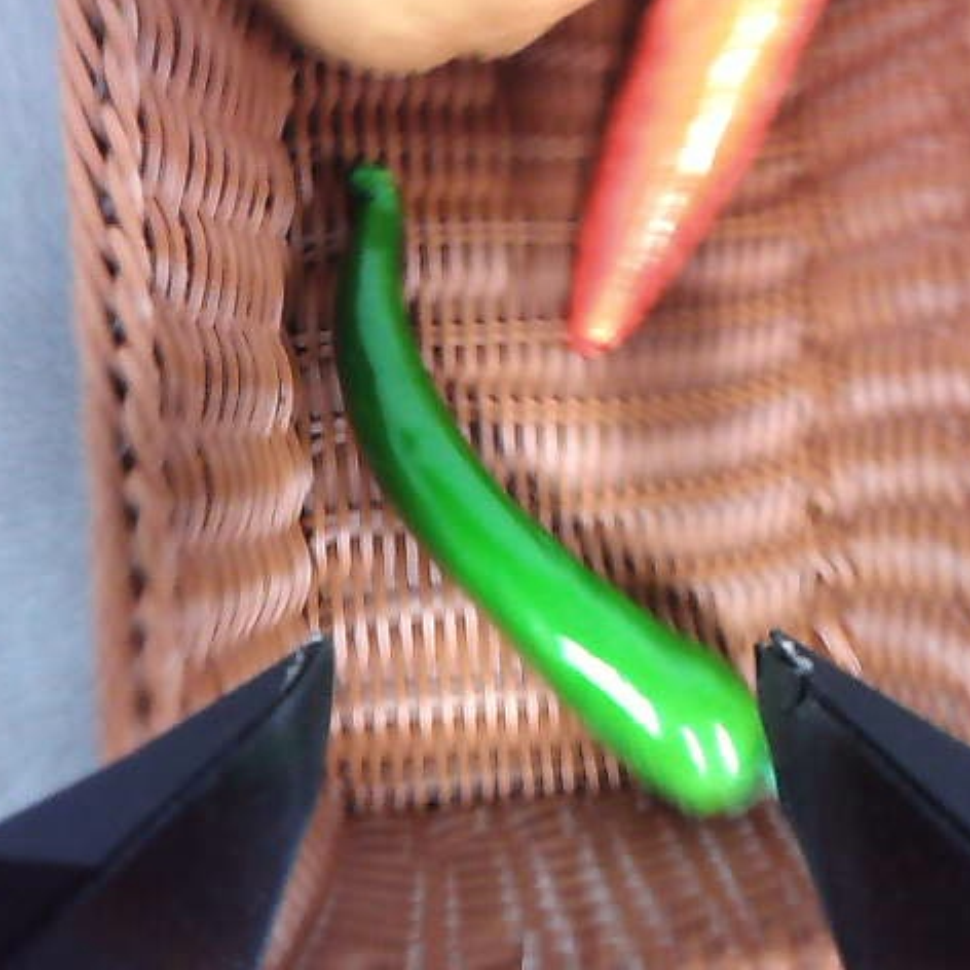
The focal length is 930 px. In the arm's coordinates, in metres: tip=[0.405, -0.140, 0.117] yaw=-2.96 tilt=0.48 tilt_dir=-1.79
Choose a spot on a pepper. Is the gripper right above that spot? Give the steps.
Pepper: at (516, 549)
Going straight down, the gripper lands at: (486, 630)
Gap right in the picture ≈ 0.006 m
Gap up in the picture ≈ 0.017 m
Picture right, in the arm's axes = (cos(yaw), sin(yaw)) = (cos(-2.96), sin(-2.96)) = (-0.984, -0.181)
Picture up, in the arm's axes = (-sin(yaw), cos(yaw)) = (0.181, -0.984)
Move = gap right * picture right + gap up * picture up = 0.006 * (-0.984, -0.181) + 0.017 * (0.181, -0.984) = (-0.003, -0.018) m
New position = tip + move = (0.405, -0.140) + (-0.003, -0.018) = (0.402, -0.158) m
Length of the move = sqrt((-0.003)^2 + (-0.018)^2) = 0.018 m
Lined up (within 0.02 m)? 0.018 < 0.02, so yes
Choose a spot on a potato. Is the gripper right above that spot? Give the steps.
Potato: at (422, 15)
Going straight down, the gripper lands at: (486, 630)
Gap right in the picture ≈ -0.015 m
Gap up in the picture ≈ 0.124 m
Picture right, in the arm's axes = (cos(yaw), sin(yaw)) = (cos(-2.96), sin(-2.96)) = (-0.984, -0.181)
Picture up, in the arm's axes = (-sin(yaw), cos(yaw)) = (0.181, -0.984)
Move = gap right * picture right + gap up * picture up = -0.015 * (-0.984, -0.181) + 0.124 * (0.181, -0.984) = (0.037, -0.119) m
New position = tip + move = (0.405, -0.140) + (0.037, -0.119) = (0.442, -0.259) m
Length of the move = sqrt(0.037^2 + (-0.119)^2) = 0.125 m
Lined up (within 0.02 m)? 0.125 >= 0.02, so no
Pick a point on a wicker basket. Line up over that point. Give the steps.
Wicker basket: at (188, 500)
Going straight down, the gripper lands at: (486, 630)
Gap right in the picture ≈ -0.056 m
Gap up in the picture ≈ 0.027 m
Picture right, in the arm's axes = (cos(yaw), sin(yaw)) = (cos(-2.96), sin(-2.96)) = (-0.984, -0.181)
Picture up, in the arm's axes = (-sin(yaw), cos(yaw)) = (0.181, -0.984)
Move = gap right * picture right + gap up * picture up = -0.056 * (-0.984, -0.181) + 0.027 * (0.181, -0.984) = (0.060, -0.016) m
New position = tip + move = (0.405, -0.140) + (0.060, -0.016) = (0.465, -0.156) m
Length of the move = sqrt(0.060^2 + (-0.016)^2) = 0.062 m
Lined up before moving (within 0.02 m)? 0.062 >= 0.02, so no
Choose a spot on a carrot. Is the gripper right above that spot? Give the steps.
Carrot: at (689, 157)
Going straight down, the gripper lands at: (486, 630)
Gap right in the picture ≈ 0.045 m
Gap up in the picture ≈ 0.105 m
Picture right, in the arm's axes = (cos(yaw), sin(yaw)) = (cos(-2.96), sin(-2.96)) = (-0.984, -0.181)
Picture up, in the arm's axes = (-sin(yaw), cos(yaw)) = (0.181, -0.984)
Move = gap right * picture right + gap up * picture up = 0.045 * (-0.984, -0.181) + 0.105 * (0.181, -0.984) = (-0.025, -0.111) m
New position = tip + move = (0.405, -0.140) + (-0.025, -0.111) = (0.380, -0.251) m
Length of the move = sqrt((-0.025)^2 + (-0.111)^2) = 0.114 m
Lined up (within 0.02 m)? 0.114 >= 0.02, so no
